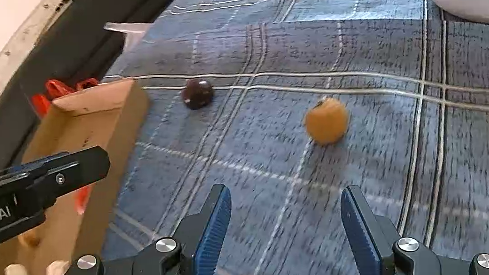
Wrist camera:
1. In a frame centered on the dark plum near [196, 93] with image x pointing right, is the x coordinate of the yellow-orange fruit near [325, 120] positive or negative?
positive
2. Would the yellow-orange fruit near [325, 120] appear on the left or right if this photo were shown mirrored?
left
